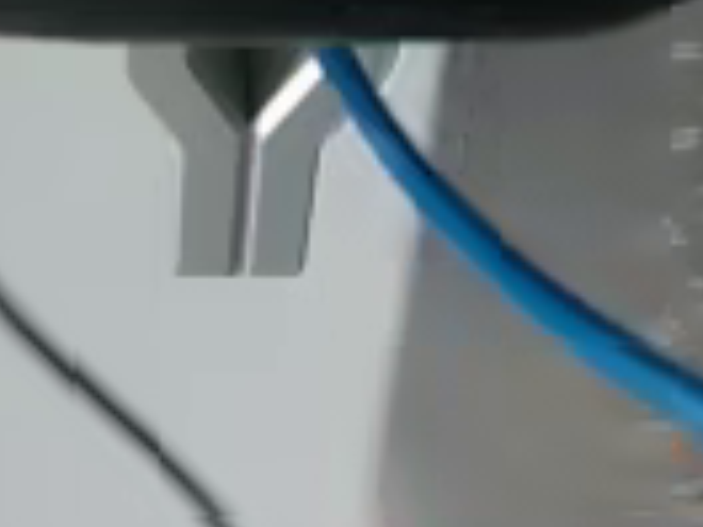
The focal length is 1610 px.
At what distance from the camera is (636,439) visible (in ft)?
1.018

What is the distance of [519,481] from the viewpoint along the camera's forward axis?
0.312m

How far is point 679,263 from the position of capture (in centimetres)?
32.1

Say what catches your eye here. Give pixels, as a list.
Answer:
- cable (615, 359)

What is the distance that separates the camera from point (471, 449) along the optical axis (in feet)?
1.040

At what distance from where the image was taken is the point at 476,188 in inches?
13.30

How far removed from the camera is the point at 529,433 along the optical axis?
315 millimetres

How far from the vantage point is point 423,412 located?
1.057ft

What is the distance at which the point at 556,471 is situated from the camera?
311 millimetres
